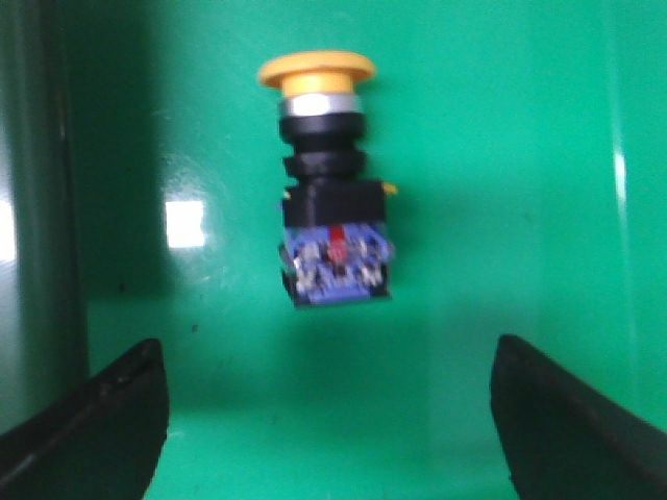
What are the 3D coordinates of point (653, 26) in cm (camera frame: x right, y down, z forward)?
(12.2, -8.0, 19.4)

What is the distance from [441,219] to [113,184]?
4.94 inches

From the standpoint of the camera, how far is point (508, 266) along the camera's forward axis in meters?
0.210

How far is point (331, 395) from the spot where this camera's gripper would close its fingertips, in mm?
88

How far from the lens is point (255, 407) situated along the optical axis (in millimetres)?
195

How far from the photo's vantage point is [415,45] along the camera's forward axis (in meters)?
0.206

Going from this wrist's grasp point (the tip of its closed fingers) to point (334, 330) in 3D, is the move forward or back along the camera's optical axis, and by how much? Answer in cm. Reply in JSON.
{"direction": "forward", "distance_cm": 8.3}

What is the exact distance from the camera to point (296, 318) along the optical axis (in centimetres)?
19.8

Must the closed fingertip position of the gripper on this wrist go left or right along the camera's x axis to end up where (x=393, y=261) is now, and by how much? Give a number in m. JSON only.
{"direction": "right", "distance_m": 0.022}

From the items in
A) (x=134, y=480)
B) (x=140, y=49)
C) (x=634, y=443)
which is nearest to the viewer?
(x=634, y=443)

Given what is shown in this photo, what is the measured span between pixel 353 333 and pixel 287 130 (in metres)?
0.083

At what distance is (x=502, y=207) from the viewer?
0.210 meters

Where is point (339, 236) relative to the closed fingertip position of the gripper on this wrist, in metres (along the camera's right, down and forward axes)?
(0.000, -0.032, 0.052)

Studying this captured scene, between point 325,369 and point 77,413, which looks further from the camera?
point 325,369

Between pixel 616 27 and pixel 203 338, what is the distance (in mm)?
204

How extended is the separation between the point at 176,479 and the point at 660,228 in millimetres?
206

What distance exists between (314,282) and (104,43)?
116 millimetres

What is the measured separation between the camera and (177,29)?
0.628ft

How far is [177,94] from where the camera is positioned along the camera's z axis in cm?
19.1

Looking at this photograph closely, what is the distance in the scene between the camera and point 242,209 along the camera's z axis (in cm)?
19.5

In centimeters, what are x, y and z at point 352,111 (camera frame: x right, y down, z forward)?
(0.8, -4.2, 17.0)

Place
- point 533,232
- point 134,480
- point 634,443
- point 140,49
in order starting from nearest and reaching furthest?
point 634,443, point 134,480, point 140,49, point 533,232

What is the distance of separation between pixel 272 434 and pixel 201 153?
11.0cm

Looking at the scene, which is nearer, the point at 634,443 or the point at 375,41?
the point at 634,443

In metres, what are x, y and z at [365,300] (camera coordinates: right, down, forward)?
(0.012, 0.021, 0.171)

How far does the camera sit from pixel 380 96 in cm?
20.3
